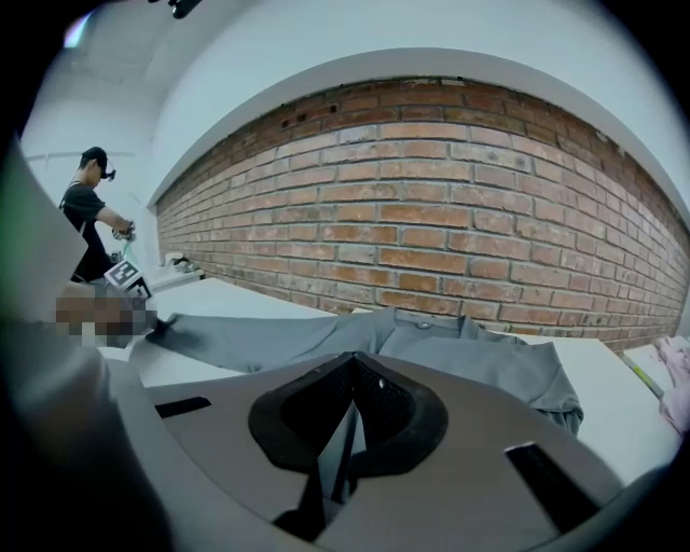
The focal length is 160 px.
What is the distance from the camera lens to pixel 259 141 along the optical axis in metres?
0.486

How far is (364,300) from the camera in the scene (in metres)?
0.485

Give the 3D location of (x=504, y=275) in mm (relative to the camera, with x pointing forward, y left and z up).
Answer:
(340, -396, 0)

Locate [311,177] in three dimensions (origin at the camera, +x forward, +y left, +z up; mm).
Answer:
(455, 134, 306)

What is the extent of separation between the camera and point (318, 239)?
495 millimetres

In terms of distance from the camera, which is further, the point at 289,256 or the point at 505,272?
the point at 289,256

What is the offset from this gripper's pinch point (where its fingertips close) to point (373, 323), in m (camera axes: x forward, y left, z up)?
(0.243, -0.050, -0.054)

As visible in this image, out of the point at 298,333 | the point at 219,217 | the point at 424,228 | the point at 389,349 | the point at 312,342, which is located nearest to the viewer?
the point at 389,349

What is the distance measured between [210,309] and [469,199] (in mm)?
782

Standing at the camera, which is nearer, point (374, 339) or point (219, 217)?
point (374, 339)

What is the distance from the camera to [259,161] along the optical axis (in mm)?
504

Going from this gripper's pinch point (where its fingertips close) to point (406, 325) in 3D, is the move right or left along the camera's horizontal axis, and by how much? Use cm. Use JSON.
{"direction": "right", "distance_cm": 13.2}

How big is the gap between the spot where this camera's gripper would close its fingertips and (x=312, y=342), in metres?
0.217

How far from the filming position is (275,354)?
0.266 metres

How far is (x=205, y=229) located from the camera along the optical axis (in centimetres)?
71.3

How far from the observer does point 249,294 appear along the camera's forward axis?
532 millimetres

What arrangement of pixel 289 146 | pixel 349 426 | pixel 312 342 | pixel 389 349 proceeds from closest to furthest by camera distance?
1. pixel 349 426
2. pixel 389 349
3. pixel 312 342
4. pixel 289 146

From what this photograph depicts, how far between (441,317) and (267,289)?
24.81 inches

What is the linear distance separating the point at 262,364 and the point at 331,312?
0.311 meters

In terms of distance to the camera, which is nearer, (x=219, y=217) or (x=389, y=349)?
(x=389, y=349)

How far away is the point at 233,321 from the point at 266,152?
1.964ft

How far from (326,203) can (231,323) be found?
0.421 m

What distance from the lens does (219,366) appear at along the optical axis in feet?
0.709

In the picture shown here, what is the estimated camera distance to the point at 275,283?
1.944 feet

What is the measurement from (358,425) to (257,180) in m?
0.757

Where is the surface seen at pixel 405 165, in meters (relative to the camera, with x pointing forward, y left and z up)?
(0.365, -0.135, 0.285)

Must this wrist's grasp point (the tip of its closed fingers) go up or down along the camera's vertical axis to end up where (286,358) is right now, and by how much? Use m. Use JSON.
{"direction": "down", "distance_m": 0.092}
